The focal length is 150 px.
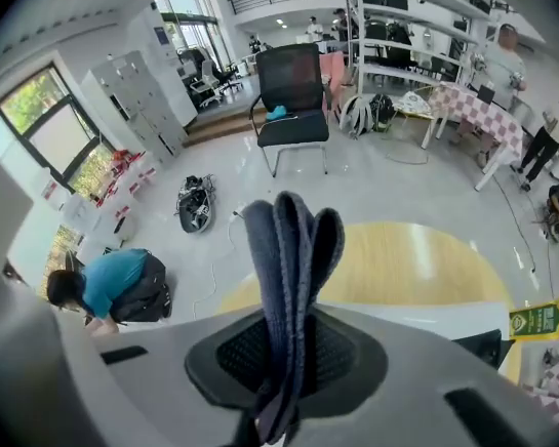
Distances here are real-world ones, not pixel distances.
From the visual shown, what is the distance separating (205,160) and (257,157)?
0.77 m

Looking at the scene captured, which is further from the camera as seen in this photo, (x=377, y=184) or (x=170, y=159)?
(x=170, y=159)

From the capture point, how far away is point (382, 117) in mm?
1327

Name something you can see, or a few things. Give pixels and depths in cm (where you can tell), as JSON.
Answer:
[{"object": "yellow-green bottle", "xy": [538, 320]}, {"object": "table", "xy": [420, 267]}, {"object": "folded dark blue cloth", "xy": [288, 256]}, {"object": "black chair", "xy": [292, 96], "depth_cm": 102.6}]

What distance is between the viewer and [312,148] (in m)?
1.50

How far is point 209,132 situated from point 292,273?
2.79 meters

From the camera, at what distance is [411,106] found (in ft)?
2.95

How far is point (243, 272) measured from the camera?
0.99 metres

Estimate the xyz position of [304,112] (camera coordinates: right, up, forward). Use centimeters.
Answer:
(19.0, 90.1, 108.1)

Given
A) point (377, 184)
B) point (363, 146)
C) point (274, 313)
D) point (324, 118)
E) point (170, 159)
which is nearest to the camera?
point (274, 313)

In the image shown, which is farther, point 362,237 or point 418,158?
point 418,158

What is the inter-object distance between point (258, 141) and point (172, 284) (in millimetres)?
1269

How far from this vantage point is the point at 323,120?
3.178ft

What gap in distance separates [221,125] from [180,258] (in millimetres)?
2139

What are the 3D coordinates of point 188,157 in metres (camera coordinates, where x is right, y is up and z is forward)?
(-1.370, 0.987, 2.038)

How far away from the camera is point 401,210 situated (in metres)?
0.96

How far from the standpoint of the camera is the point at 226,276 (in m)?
1.01

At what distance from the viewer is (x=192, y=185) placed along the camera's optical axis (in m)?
1.47
